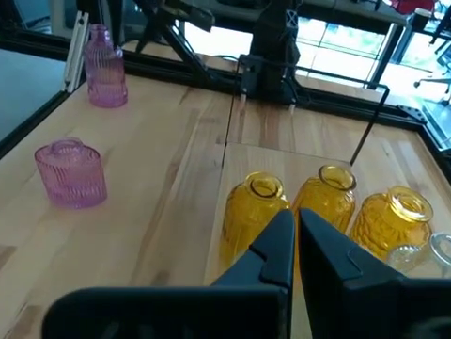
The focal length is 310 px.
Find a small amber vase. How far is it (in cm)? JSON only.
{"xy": [256, 199], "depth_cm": 26.3}
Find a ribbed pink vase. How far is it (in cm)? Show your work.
Location: (104, 64)
Edge pixels: (99, 24), (109, 108)
Size in the image = √((109 − 99)² + (108 − 24)²) = 85 px
True size ≈ 13.7 cm
Depth = focal length × true size / size in the image = 310 × 13.7 / 85 = 50.0 cm
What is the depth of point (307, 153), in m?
0.565
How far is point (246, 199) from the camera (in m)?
0.267
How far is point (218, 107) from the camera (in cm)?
62.1
